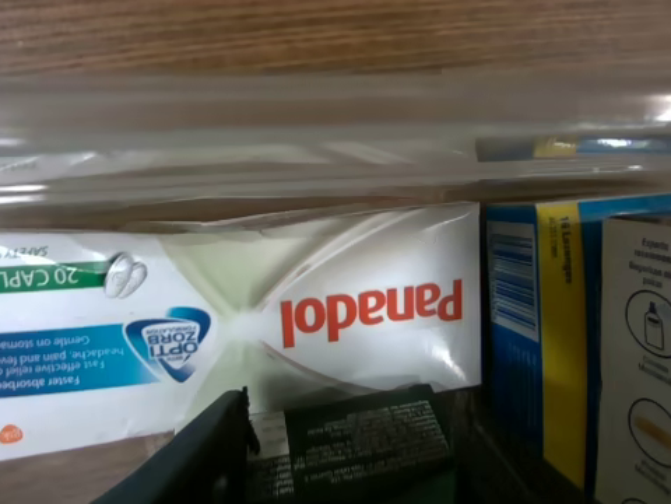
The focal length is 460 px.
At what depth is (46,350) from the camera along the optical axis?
10.0 centimetres

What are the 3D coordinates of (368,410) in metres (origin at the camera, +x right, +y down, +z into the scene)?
(0.008, 0.037, 0.106)

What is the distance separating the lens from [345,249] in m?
0.110

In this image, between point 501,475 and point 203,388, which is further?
point 203,388

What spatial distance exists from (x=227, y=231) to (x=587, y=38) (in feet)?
0.445

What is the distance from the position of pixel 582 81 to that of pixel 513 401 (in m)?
0.107

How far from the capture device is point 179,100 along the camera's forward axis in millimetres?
131

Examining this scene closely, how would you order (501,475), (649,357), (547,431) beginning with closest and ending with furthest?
1. (501,475)
2. (649,357)
3. (547,431)

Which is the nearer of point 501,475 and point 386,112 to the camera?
point 501,475

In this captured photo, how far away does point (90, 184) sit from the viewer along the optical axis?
0.416 ft

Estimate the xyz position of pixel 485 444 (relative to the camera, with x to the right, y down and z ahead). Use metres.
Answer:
(0.024, 0.030, 0.071)

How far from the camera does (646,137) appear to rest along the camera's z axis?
154 millimetres

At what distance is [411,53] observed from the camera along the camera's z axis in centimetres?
14.0

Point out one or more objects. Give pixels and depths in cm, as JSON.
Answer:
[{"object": "Panadol box", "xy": [227, 322], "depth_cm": 10.5}]

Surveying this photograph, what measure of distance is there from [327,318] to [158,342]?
0.127ft

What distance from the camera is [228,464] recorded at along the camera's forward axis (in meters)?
0.081

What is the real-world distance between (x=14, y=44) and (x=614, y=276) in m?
0.165

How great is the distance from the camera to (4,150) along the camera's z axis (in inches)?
4.86
